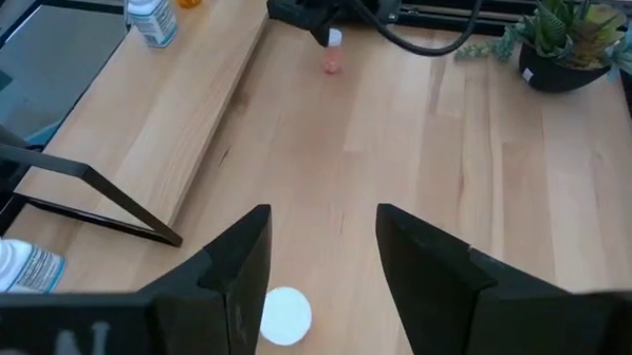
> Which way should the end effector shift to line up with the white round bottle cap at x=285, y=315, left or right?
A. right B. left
B
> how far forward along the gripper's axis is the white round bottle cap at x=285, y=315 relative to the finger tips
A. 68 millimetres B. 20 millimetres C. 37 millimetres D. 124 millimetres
D
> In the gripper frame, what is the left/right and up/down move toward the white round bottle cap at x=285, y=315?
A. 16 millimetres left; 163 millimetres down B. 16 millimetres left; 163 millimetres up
A
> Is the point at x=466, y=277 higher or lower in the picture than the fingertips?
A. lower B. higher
A
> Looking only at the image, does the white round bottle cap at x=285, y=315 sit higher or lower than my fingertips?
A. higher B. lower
B
